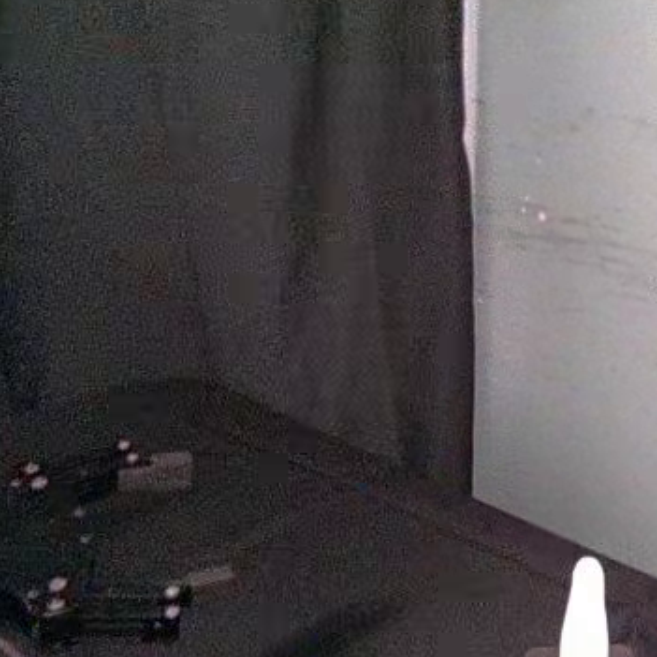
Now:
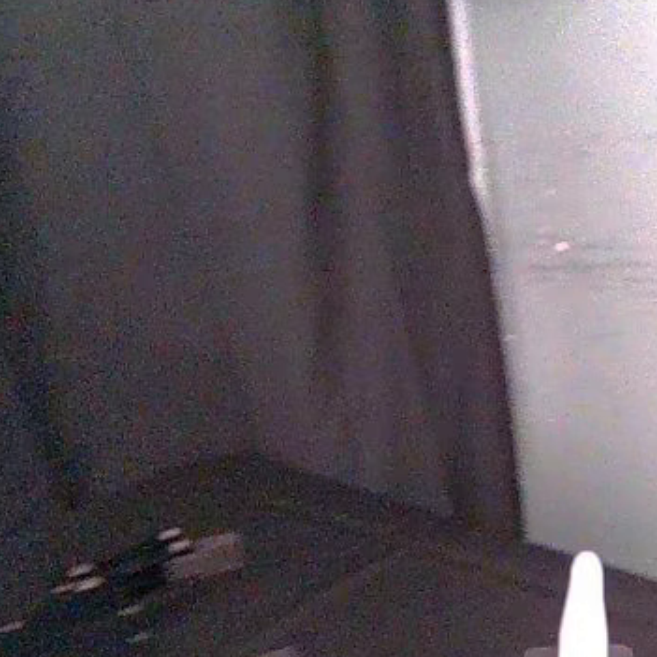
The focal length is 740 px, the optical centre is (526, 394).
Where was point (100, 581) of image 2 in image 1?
[50, 481]
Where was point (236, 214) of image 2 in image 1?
[222, 137]
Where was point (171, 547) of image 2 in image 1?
[127, 458]
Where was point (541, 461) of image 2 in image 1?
[495, 423]
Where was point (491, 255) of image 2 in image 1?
[471, 215]
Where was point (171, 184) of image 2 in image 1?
[158, 97]
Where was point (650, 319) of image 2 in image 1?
[618, 299]
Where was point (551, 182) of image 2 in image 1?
[540, 151]
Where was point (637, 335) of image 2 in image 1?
[603, 314]
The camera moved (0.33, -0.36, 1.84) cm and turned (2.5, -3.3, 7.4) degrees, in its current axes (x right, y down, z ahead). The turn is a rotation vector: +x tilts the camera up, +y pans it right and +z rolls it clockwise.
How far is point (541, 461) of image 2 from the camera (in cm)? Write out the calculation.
Same point in image 1: (495, 423)
Lens distortion: small
Corrected for the turn = (495, 423) rotated by (-2.5, 3.3, -7.4) degrees = (544, 456)
Disparity in y = 456 - 461 = -5 px, too small to triangulate
Depth ≈ 95.7 cm
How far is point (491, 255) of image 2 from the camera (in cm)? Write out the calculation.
Same point in image 1: (471, 215)
Lens distortion: small
Corrected for the turn = (471, 215) rotated by (-2.5, 3.3, -7.4) degrees = (494, 255)
Disparity in x = 494 - 491 = 3 px, too small to triangulate
Depth ≈ 87.4 cm
